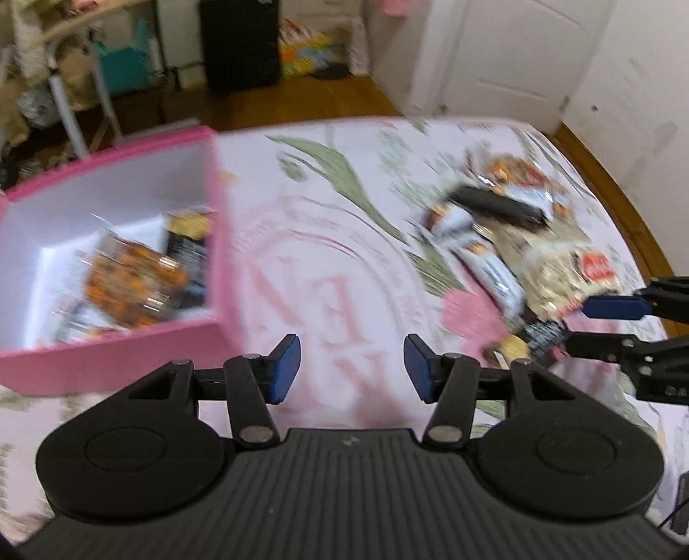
Tell which is farther away: the spot at [340, 58] or the spot at [570, 214].
=> The spot at [340, 58].
Tell which is farther away: the spot at [439, 306] or the spot at [100, 120].
=> The spot at [100, 120].
Tell which is farther away: the spot at [234, 245] or the spot at [293, 79].
=> The spot at [293, 79].
distance camera the spot at [164, 414]
Use centimetres.
=> 6.2 centimeters, roughly.
I want to know how far the spot at [293, 79] is from the spot at [570, 214]. Use centimetres.
=> That's roughly 148.6 centimeters.
Could you work out the distance between the spot at [164, 414] and the spot at [340, 58] (centimetres)?
=> They're about 186.6 centimeters apart.
How far do you reckon the spot at [100, 120] is from the spot at [234, 245] (centimetres)?
=> approx 120.0 centimeters
